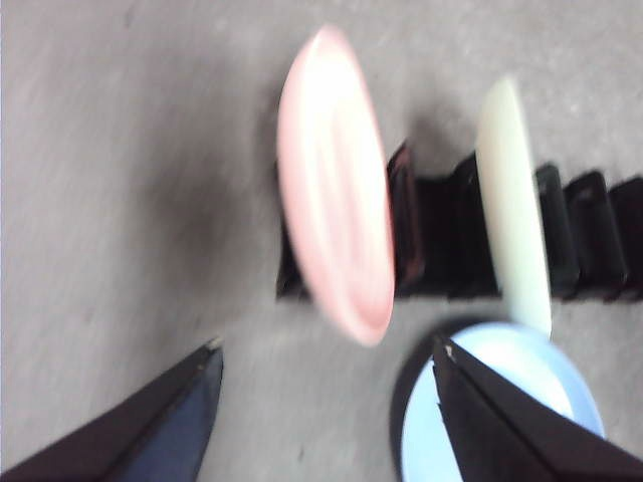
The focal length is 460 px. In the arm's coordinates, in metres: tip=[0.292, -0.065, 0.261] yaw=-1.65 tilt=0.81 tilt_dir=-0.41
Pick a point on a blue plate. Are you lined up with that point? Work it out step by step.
Blue plate: pixel (520, 353)
Going straight down, the gripper lands at: (225, 403)
Offset right in the picture ~ 0.256 m
Offset up in the picture ~ 0.043 m
Picture right, in the arm's axes = (cos(yaw), sin(yaw)) = (cos(-1.65), sin(-1.65)) = (-0.079, -0.997)
Picture up, in the arm's axes = (-sin(yaw), cos(yaw)) = (0.997, -0.079)
Move = offset right * picture right + offset up * picture up = 0.256 * (-0.079, -0.997) + 0.043 * (0.997, -0.079) = (0.023, -0.259) m
Goal = tip + move = (0.292, -0.065) + (0.023, -0.259) = (0.315, -0.324) m
Length of the move = sqrt(0.023**2 + (-0.259)**2) = 0.260 m
Lined up (within 0.02 m)? 0.260 >= 0.02, so no
